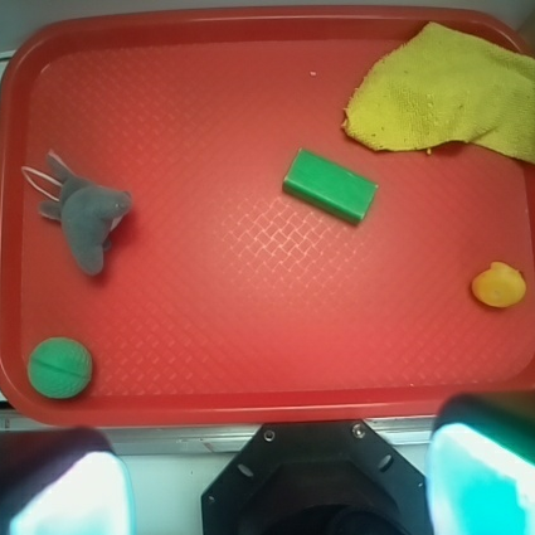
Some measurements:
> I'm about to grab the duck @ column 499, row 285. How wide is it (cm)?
It measures about 3.3 centimetres.
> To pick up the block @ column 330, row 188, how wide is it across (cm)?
Maybe 3.4 centimetres.
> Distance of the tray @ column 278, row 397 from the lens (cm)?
Somewhere near 29.0 centimetres.
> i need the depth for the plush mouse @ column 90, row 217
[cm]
Close to 26.4 centimetres.
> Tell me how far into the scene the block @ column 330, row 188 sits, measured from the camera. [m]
Looks like 0.297 metres.
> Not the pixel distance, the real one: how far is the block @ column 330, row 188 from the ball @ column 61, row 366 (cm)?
roughly 22.2 centimetres
